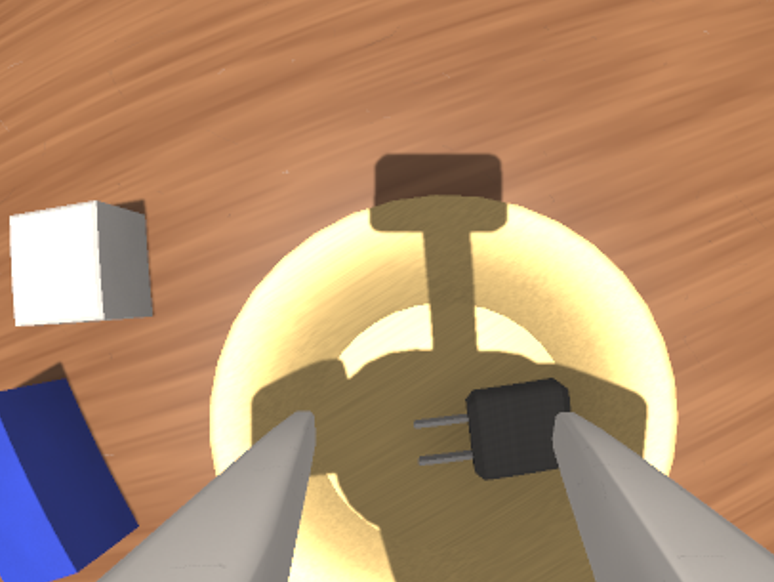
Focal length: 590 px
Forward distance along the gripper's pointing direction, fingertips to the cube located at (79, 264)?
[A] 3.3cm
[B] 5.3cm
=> A
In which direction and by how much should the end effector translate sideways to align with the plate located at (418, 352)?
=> 0.3cm to the left.
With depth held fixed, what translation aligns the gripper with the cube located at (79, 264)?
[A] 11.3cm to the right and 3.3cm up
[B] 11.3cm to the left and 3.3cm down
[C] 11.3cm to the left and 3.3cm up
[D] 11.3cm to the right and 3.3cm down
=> C
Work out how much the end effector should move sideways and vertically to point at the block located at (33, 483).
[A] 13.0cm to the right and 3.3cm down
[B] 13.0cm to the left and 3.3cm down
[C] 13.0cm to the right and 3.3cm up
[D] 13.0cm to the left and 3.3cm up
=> B
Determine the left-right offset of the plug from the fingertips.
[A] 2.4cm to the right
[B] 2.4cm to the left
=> A
